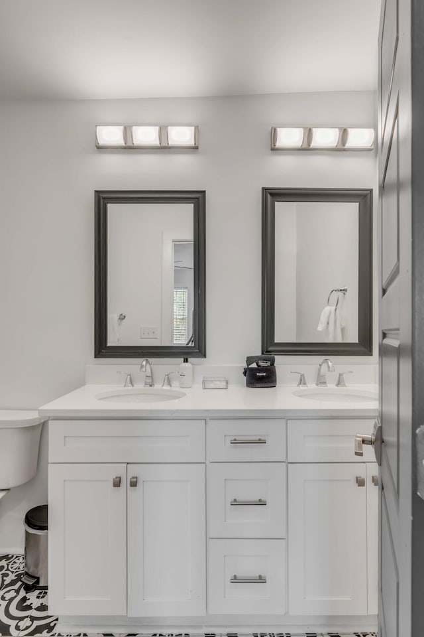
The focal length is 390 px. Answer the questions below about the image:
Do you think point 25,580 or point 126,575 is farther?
point 25,580

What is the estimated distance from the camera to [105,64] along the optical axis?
187cm

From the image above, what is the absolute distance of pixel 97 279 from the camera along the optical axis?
82.4 inches

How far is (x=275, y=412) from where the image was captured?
1.55 metres

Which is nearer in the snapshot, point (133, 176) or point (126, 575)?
point (126, 575)

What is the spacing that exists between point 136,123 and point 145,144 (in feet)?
0.54

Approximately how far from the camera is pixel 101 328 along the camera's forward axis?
2102 millimetres

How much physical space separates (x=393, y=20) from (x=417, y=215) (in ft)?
1.45

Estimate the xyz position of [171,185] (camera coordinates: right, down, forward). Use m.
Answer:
(-0.22, -0.71, 2.11)

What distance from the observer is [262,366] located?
1.98 meters

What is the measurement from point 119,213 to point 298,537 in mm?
1742

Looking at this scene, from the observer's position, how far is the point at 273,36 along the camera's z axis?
170 centimetres

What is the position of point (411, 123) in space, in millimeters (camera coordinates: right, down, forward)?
(248, -242, 489)

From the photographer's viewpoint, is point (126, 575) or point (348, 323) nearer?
point (126, 575)

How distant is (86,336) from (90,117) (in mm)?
1179

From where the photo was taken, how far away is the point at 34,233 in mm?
2133

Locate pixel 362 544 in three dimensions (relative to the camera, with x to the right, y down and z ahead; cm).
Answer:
(59, 89, 155)

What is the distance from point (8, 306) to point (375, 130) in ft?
7.18

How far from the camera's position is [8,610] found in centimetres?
172

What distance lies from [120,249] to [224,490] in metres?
1.29

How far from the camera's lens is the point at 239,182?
2.10 metres
